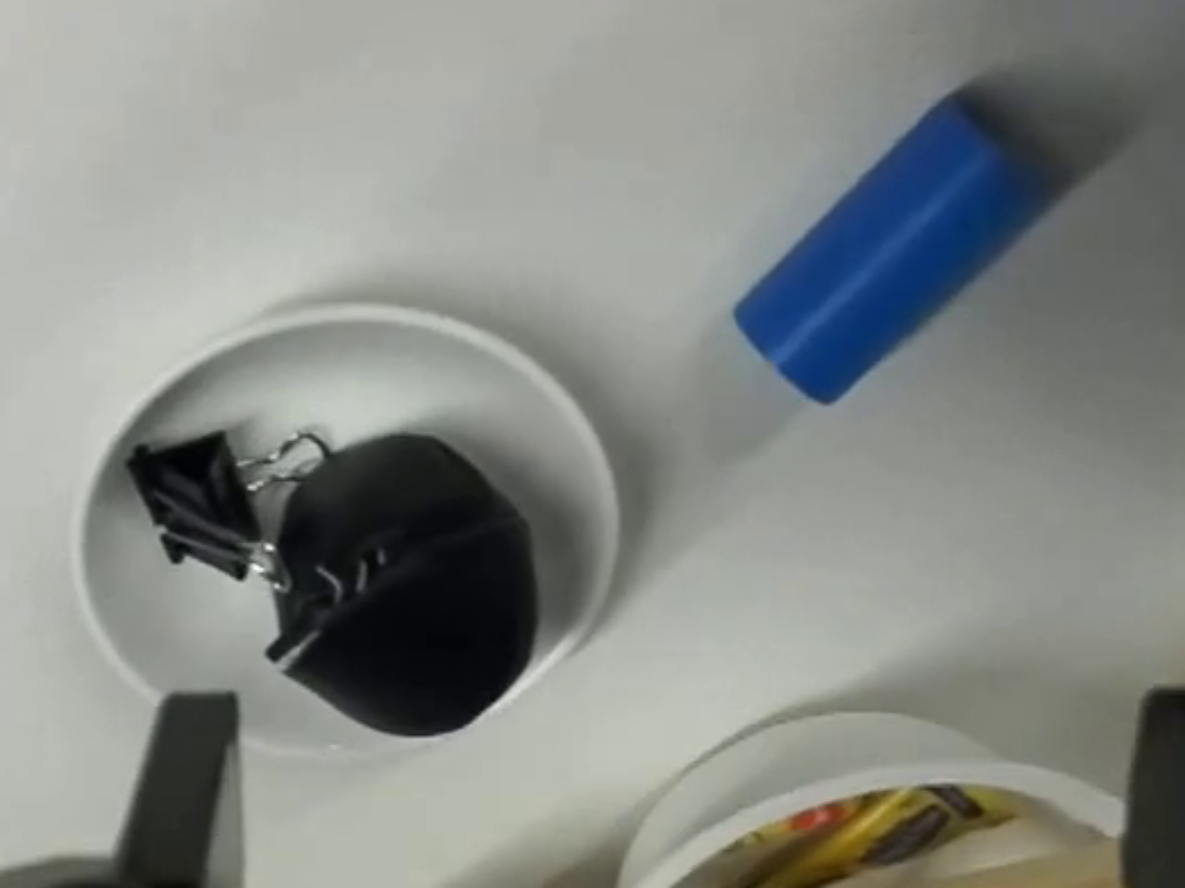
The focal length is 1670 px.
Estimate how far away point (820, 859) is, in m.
0.416
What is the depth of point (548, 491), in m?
0.375
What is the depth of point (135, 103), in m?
0.322
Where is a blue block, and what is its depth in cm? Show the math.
Location: (888, 248)
Opposite edges: (778, 369), (1003, 144)
Span in pixels = √((1003 − 778)² + (369 − 144)²) = 318 px
True span ≈ 5.9 cm
Depth = focal length × true span ÷ span in pixels = 1670 × 5.9 ÷ 318 = 31.0 cm
